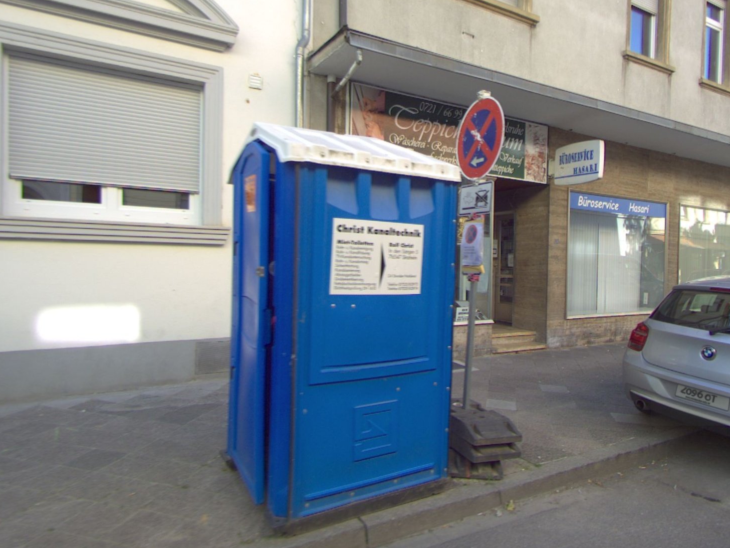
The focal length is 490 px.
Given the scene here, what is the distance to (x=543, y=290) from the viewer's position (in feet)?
26.3

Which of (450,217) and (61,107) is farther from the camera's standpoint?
(61,107)

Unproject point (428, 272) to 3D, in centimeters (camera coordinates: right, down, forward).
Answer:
(40, -1, 305)

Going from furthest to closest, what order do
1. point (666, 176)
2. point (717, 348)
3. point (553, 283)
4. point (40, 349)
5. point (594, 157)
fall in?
point (666, 176), point (553, 283), point (594, 157), point (40, 349), point (717, 348)

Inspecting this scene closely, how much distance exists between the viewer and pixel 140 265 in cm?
516

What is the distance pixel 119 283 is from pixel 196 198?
1.20m

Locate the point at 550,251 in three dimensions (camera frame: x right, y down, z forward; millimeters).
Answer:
(3069, -347, 8062)

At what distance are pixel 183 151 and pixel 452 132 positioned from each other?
3208 mm

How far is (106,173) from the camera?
510cm

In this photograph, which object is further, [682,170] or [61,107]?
[682,170]

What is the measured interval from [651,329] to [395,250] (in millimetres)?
2767

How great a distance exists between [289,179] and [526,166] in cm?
603

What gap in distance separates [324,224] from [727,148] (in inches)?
400

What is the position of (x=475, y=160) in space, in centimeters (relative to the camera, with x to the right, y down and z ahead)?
(82, -80, 361)

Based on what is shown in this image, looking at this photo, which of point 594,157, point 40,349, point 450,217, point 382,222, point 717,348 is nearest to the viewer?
point 382,222

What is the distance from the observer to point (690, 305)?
4.30m

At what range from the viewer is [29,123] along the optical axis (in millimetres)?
4806

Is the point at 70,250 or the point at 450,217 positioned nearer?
the point at 450,217

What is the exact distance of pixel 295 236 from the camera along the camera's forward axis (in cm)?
259

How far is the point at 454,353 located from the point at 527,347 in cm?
142

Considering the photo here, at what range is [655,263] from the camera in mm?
9709

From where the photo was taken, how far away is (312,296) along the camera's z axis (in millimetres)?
2652

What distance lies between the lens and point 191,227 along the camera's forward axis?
530 centimetres
